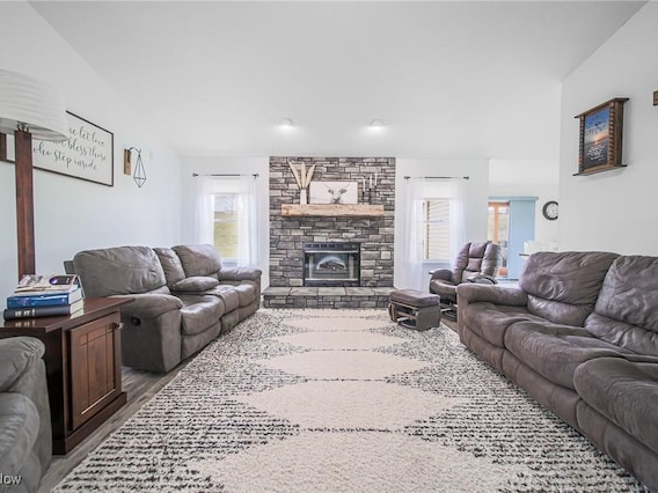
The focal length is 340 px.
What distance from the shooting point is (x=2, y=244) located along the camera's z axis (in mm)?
2251

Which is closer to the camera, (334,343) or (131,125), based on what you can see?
(334,343)

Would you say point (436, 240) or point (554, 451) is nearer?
point (554, 451)

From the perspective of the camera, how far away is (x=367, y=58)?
3.23 m

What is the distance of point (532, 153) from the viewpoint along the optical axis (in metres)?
5.34

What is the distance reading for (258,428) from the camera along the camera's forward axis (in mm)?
1809

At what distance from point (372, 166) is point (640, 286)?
13.2 ft

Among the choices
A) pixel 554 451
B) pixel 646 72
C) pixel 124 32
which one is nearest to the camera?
pixel 554 451

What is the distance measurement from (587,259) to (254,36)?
3.32m

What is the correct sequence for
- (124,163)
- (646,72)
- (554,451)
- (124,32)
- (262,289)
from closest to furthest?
(554,451) → (646,72) → (124,32) → (124,163) → (262,289)

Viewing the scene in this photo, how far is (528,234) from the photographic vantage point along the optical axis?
8.27 m

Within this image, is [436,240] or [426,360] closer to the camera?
[426,360]

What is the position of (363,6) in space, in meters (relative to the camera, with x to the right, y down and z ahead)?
(0.27, -1.91, 2.67)

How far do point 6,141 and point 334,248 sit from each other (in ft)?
13.4

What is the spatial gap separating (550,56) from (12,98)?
3.99m

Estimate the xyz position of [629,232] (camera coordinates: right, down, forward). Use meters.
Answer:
(2.30, -0.11, 2.58)

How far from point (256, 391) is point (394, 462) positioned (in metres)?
1.04

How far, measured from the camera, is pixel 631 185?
2.57 meters

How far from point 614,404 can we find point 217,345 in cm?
288

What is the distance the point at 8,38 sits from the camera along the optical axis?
7.63 feet

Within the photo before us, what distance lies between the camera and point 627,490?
1.41m

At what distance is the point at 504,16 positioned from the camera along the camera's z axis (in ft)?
8.89

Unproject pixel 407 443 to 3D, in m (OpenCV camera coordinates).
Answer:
(0.39, 0.99, 1.68)
